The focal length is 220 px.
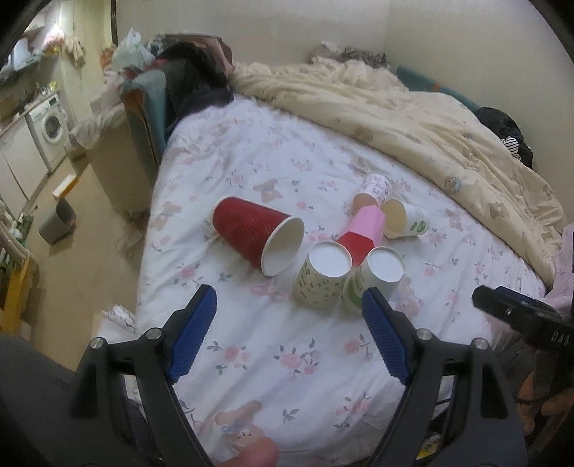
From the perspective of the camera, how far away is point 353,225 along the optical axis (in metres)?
0.318

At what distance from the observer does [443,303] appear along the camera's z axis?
0.908ft

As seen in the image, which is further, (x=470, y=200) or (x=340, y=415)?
(x=470, y=200)

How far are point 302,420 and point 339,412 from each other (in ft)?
0.134

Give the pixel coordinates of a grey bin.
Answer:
[55,223]

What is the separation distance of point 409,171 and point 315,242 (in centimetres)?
36.4

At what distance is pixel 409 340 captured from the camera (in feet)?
0.223

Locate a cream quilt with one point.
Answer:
(412,119)

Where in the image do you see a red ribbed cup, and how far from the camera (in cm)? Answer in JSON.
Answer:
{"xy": [251, 229], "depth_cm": 27.4}

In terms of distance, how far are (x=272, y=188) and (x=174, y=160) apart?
0.247 metres

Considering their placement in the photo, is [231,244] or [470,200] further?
[470,200]

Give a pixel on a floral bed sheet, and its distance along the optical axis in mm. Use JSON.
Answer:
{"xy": [251, 344], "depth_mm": 234}

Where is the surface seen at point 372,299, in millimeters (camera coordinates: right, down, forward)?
(42, 34, 100)

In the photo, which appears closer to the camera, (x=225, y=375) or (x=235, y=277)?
(x=225, y=375)

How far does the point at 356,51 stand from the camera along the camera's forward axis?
3.862ft

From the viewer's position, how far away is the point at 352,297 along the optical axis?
0.882ft

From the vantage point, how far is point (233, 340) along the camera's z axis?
0.231 meters

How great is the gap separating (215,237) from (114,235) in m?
0.925

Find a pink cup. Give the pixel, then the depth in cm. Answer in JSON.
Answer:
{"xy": [366, 223], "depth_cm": 31.8}

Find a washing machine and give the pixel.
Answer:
(50, 125)

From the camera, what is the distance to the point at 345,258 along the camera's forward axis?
0.260 meters

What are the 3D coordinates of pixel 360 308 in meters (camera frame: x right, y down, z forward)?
(0.094, 0.101, 0.267)

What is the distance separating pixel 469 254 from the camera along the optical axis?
342mm
